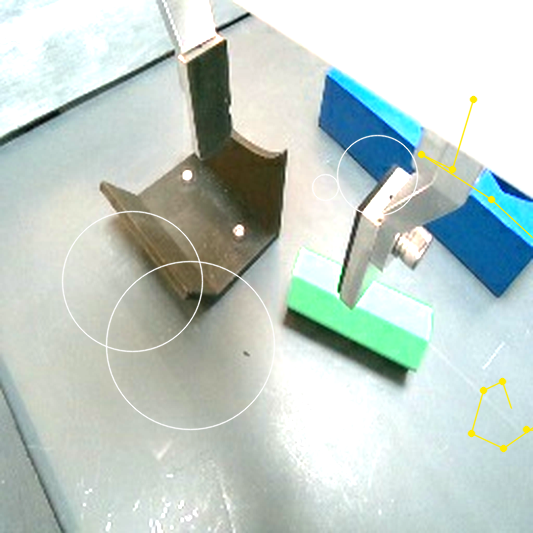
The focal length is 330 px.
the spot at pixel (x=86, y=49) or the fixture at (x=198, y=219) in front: The fixture at (x=198, y=219)
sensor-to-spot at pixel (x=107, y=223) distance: 30.5 centimeters
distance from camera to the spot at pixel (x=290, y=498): 20.7 centimeters
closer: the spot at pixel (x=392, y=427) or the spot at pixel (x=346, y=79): The spot at pixel (x=392, y=427)
